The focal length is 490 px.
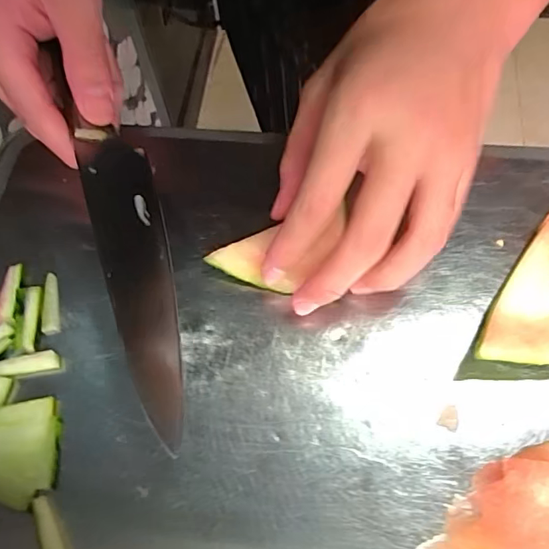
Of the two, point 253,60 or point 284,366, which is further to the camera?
point 253,60

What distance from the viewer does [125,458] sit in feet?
0.747

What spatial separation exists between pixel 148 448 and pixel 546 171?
0.868 feet

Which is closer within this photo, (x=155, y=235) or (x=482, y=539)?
(x=482, y=539)

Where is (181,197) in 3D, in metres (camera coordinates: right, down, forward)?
(-0.056, -0.045, 0.303)

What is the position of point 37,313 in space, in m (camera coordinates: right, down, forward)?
(-0.127, 0.021, 0.260)

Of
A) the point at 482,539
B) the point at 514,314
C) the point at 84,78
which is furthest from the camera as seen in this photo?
the point at 84,78

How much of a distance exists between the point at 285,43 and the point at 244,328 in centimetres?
44.4

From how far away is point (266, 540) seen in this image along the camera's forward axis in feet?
0.687

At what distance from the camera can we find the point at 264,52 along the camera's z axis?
61.6cm

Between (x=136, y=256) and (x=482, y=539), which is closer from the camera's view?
(x=482, y=539)

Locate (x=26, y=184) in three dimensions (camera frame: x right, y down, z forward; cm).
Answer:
(-15.3, -5.4, 30.8)

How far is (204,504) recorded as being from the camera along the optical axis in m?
0.217

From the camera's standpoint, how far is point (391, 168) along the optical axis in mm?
213

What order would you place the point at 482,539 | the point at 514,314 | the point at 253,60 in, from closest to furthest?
the point at 482,539 → the point at 514,314 → the point at 253,60

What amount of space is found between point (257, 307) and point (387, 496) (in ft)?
0.371

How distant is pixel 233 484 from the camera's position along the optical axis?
221 mm

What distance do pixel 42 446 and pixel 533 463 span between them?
0.739 feet

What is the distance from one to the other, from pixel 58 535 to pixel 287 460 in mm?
110

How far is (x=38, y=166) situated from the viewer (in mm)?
312

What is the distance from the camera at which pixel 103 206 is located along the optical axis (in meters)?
0.247

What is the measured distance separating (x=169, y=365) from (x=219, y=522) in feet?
0.249

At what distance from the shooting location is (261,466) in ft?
0.736
